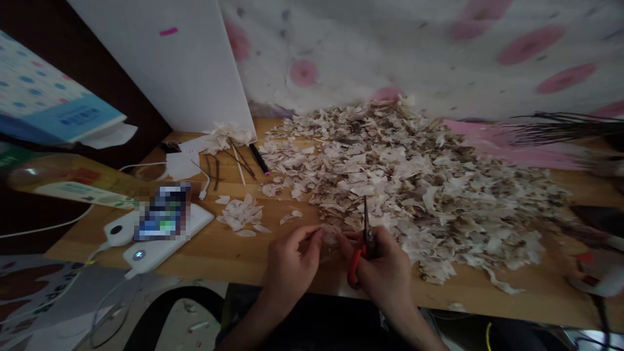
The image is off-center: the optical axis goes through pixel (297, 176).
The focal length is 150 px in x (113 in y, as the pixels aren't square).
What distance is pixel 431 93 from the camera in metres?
0.423

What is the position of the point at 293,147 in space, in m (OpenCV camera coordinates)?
(-0.012, -0.109, 0.442)

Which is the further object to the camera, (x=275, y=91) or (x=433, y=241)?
(x=275, y=91)

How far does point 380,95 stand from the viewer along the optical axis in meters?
0.445

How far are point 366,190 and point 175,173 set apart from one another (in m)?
0.476

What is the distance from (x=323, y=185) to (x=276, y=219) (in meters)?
0.143

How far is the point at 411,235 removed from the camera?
0.272 metres

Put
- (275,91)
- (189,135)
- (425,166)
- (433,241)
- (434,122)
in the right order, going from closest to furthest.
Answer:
(433,241) → (425,166) → (434,122) → (275,91) → (189,135)

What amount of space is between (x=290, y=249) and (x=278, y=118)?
1.804ft

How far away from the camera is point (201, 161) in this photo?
433 millimetres

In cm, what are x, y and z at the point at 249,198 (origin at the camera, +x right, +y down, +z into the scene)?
(-10.8, 6.6, 34.6)

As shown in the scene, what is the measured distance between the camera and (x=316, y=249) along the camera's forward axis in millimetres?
210

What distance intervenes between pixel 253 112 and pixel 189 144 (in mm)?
249

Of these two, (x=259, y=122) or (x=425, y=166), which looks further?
(x=259, y=122)

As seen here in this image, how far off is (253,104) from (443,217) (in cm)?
62.0

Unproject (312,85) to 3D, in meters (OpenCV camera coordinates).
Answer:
(0.039, -0.331, 0.424)

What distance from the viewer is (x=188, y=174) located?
1.338ft

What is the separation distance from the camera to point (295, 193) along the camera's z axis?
1.120 ft

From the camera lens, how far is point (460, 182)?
0.328 metres

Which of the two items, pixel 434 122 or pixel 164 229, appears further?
pixel 434 122

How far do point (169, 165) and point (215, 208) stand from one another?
222 millimetres

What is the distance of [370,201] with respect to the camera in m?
0.295

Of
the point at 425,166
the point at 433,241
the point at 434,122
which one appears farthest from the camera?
the point at 434,122
